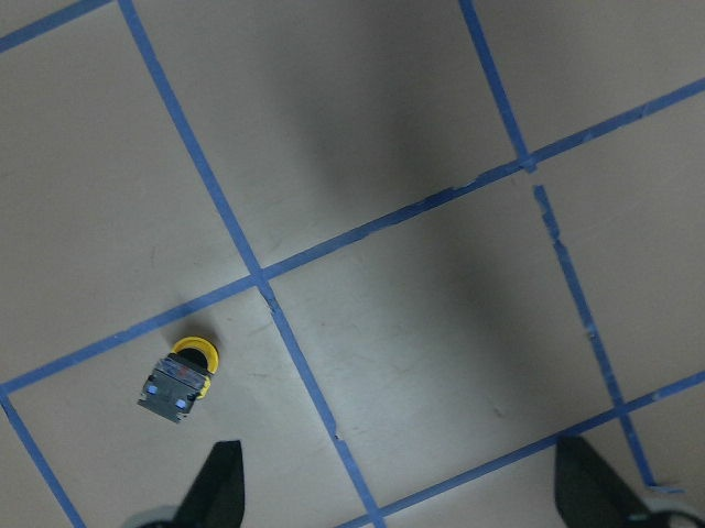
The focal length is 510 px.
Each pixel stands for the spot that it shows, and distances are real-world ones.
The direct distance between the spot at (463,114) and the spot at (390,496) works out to 33.7 cm.
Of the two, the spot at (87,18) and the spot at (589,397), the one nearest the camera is the spot at (87,18).
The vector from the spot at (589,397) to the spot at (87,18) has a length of 51.3 cm.
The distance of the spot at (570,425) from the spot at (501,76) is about 30.7 cm.
